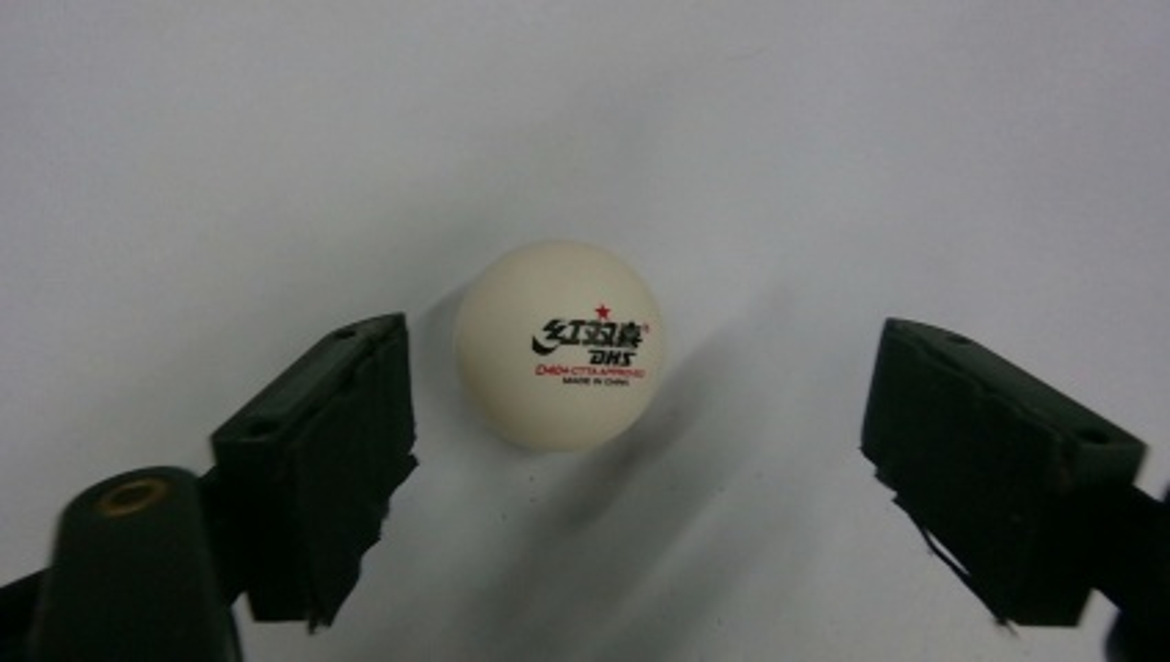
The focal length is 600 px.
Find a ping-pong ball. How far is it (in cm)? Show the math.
Pixel: (558, 324)
Edge pixels: (456, 344), (663, 344)
Apparent span = 663 − 456 = 207 px
Physical span ≈ 3.5 cm
Distance from the camera = focal length × physical span / apparent span = 600 × 3.5 / 207 = 10.1 cm
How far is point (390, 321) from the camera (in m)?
0.094
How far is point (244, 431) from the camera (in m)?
0.064
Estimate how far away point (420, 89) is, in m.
0.152
